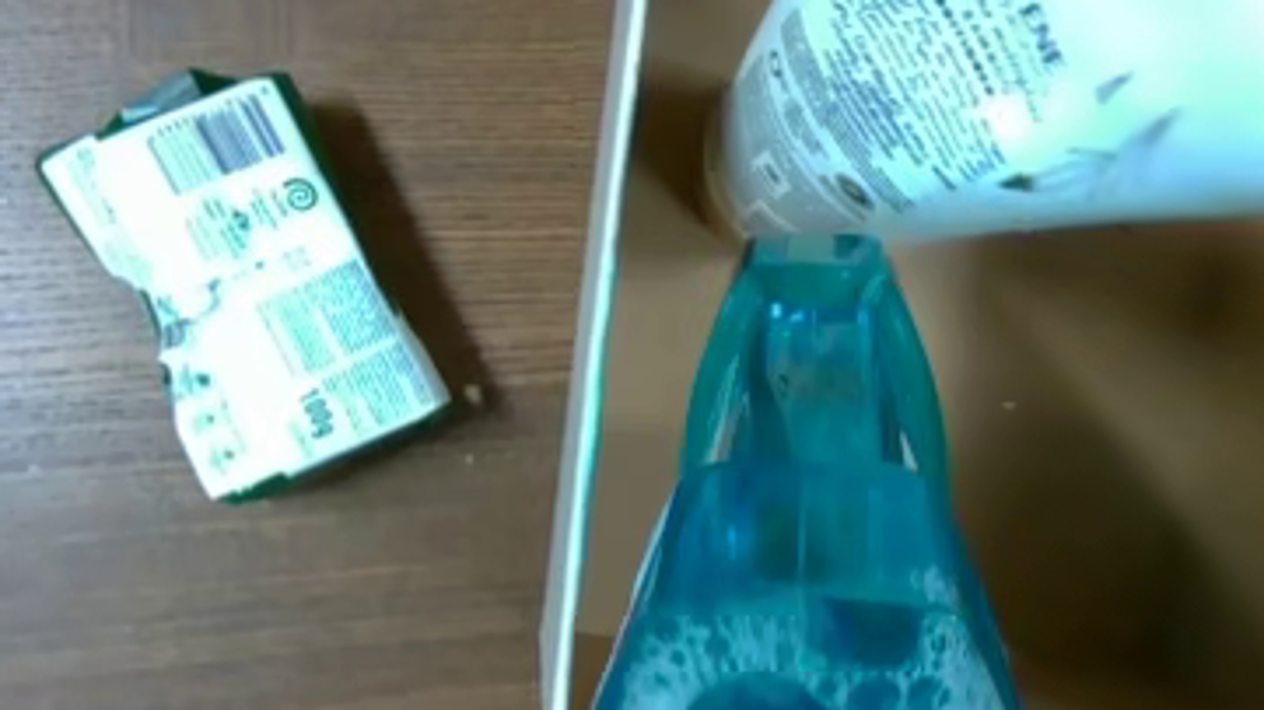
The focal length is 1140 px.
Check the length of the crumpled green-and-white packet.

Approximately 90 millimetres.

How wide is the crumpled green-and-white packet where the fingers would close on it?

The crumpled green-and-white packet: about 46 millimetres.

